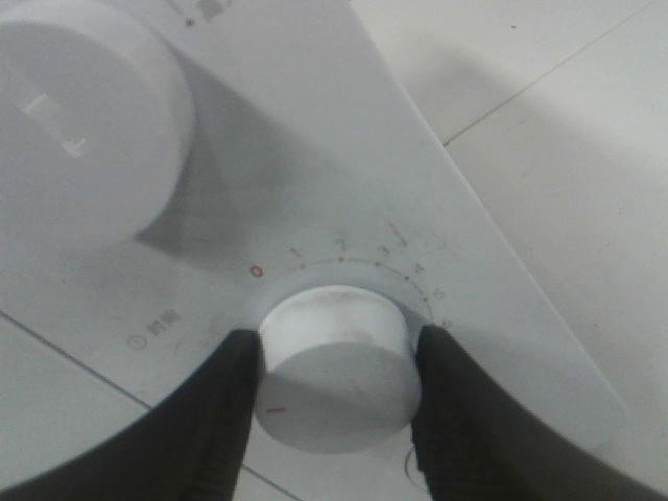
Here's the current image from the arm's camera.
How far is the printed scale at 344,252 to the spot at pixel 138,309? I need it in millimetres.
Around 47 mm
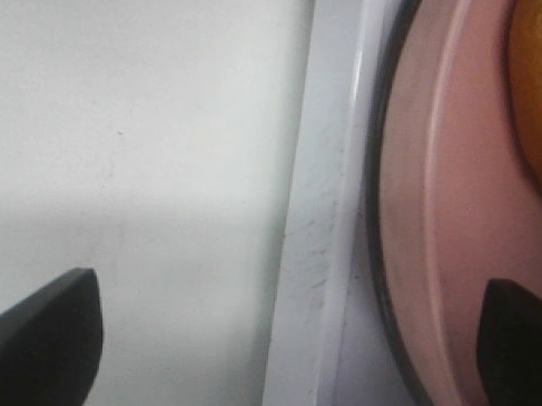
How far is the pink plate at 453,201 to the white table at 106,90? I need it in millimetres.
Around 110 mm
